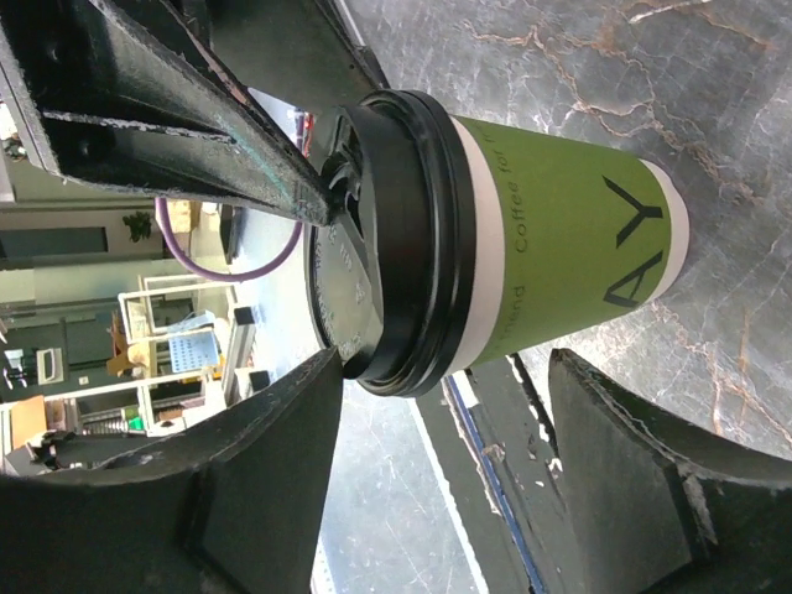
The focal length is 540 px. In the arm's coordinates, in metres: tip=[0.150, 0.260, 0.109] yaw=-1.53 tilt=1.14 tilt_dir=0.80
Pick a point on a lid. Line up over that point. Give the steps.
Lid: pixel (389, 262)
Where the gripper would land: (444, 359)
Error right in the picture ≈ 0.010 m, ignoring height (the point only appears left of the landing spot because of the viewpoint)
Error up in the picture ≈ 0.029 m
Picture right, in the arm's axes = (cos(yaw), sin(yaw)) = (cos(-1.53), sin(-1.53)) = (0.041, -0.999)
Picture up, in the arm's axes = (-sin(yaw), cos(yaw)) = (0.999, 0.041)
Move = error right × picture right + error up × picture up = 0.010 × (0.041, -0.999) + 0.029 × (0.999, 0.041) = (0.029, -0.009) m
New position = tip + move = (0.150, 0.260) + (0.029, -0.009) = (0.179, 0.251) m
Distance to move = √(0.029² + (-0.009)²) = 0.030 m
Lined up to begin with (within 0.02 m)? 0.030 ≥ 0.02, so no
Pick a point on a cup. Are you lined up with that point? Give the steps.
Cup: pixel (505, 238)
Where the gripper would land: (444, 359)
Error right in the picture ≈ 0.015 m
Error up in the picture ≈ 0.033 m
Picture right, in the arm's axes = (cos(yaw), sin(yaw)) = (cos(-1.53), sin(-1.53)) = (0.041, -0.999)
Picture up, in the arm's axes = (-sin(yaw), cos(yaw)) = (0.999, 0.041)
Move = error right × picture right + error up × picture up = 0.015 × (0.041, -0.999) + 0.033 × (0.999, 0.041) = (0.034, -0.014) m
New position = tip + move = (0.150, 0.260) + (0.034, -0.014) = (0.184, 0.246) m
Distance to move = √(0.034² + (-0.014)²) = 0.037 m
Lined up (within 0.02 m)? 0.037 ≥ 0.02, so no
